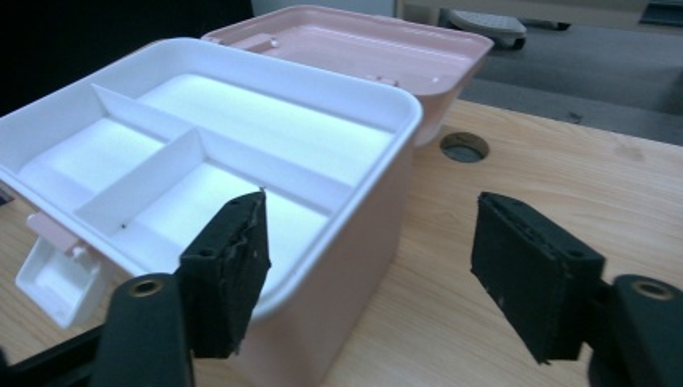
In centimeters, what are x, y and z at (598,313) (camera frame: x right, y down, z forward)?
(4.8, 2.3, 6.5)

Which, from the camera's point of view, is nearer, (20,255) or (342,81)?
(342,81)

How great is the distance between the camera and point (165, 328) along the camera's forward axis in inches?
2.15

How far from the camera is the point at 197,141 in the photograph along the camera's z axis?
0.727ft

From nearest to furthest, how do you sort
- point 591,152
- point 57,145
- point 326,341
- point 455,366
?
point 326,341
point 455,366
point 57,145
point 591,152

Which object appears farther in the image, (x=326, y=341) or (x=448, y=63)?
(x=448, y=63)

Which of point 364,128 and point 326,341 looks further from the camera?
point 364,128

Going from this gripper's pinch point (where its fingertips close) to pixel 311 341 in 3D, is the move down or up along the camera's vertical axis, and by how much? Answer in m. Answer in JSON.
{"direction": "down", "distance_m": 0.068}

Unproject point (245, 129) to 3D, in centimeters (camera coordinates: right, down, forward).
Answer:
(-6.4, -4.2, 23.4)

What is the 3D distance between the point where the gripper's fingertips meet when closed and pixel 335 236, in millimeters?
35

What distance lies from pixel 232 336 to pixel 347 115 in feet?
0.592

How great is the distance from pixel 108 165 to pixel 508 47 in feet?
6.245

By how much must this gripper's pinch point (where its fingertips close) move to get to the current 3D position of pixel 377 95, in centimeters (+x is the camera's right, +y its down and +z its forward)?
(1.4, -6.6, 10.3)

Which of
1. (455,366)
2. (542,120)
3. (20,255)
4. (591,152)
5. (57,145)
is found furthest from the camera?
(542,120)

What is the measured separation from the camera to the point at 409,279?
261 mm

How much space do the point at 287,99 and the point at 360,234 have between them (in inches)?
4.82

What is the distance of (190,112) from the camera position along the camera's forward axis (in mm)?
251

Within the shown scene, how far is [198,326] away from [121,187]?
157mm

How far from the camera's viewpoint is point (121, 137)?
0.243 metres

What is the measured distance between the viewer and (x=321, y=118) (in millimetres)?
236

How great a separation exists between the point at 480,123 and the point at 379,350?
271 mm

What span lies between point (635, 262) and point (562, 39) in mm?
1896

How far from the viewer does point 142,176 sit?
7.90 inches

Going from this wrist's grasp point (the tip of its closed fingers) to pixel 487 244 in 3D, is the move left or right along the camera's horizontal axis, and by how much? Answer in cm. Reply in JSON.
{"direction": "right", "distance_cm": 2.9}

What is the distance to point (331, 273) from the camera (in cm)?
16.2

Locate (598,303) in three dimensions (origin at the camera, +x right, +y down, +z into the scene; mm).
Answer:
(48, 21, 65)

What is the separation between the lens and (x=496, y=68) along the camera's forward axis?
62.43 inches
